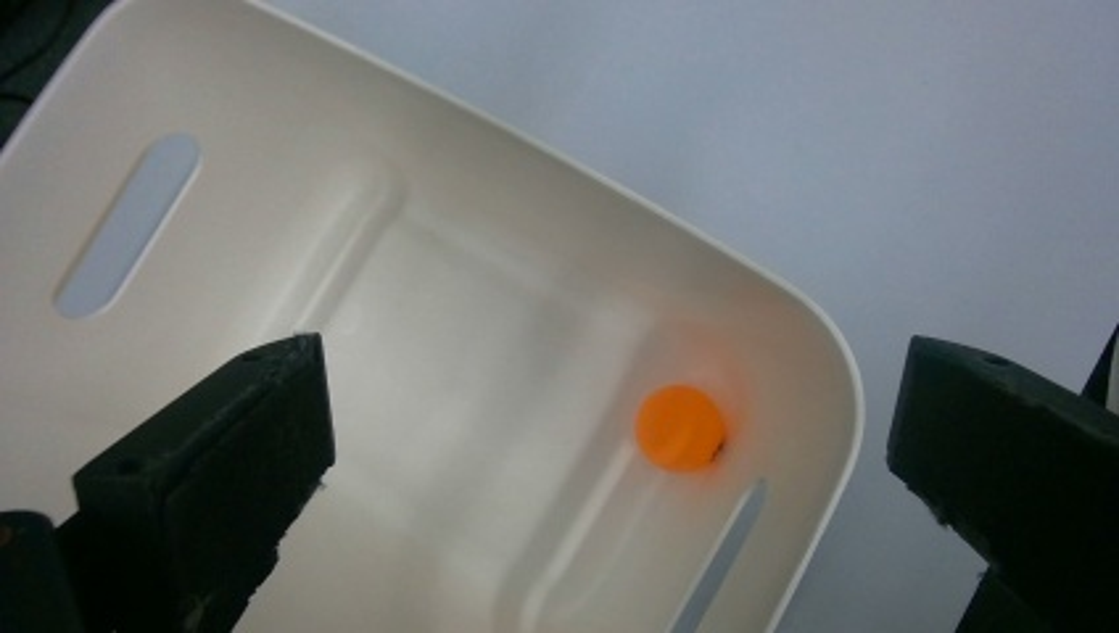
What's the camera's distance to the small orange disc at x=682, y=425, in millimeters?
Approximately 267 millimeters.
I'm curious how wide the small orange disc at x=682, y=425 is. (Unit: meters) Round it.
It's about 0.04 meters across.
